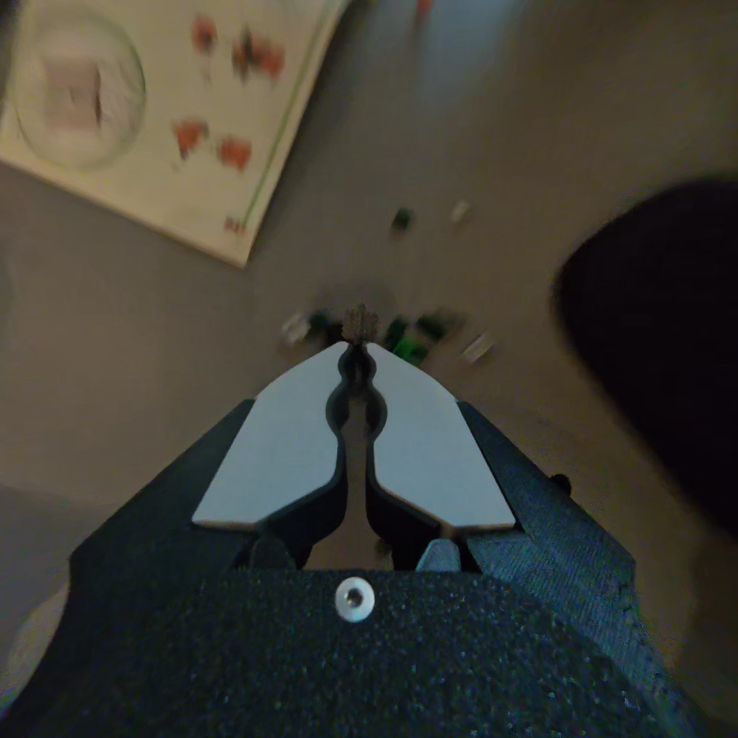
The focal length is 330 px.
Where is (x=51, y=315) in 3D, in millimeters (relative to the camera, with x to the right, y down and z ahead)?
(-185, -31, 188)

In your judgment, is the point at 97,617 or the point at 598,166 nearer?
the point at 97,617

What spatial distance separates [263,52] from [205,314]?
0.147 metres

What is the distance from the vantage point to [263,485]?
0.070 meters

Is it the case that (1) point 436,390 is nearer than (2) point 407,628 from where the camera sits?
No

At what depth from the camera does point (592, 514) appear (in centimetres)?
17.4

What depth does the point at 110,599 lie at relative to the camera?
51 mm

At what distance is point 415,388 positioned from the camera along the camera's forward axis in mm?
101

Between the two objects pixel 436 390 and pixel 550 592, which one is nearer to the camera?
pixel 550 592

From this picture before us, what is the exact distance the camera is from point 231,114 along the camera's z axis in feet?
0.609

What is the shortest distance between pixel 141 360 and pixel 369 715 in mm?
200

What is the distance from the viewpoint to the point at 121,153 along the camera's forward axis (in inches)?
7.52

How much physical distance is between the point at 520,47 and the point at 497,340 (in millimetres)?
181

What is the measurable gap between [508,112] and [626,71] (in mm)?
74

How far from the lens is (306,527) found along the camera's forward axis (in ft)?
0.224

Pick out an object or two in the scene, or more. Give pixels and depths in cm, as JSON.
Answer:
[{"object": "booklet", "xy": [157, 104], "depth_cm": 18.7}]

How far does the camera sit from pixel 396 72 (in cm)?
20.4

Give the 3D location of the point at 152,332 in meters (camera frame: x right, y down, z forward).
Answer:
(-0.124, -0.021, 0.187)
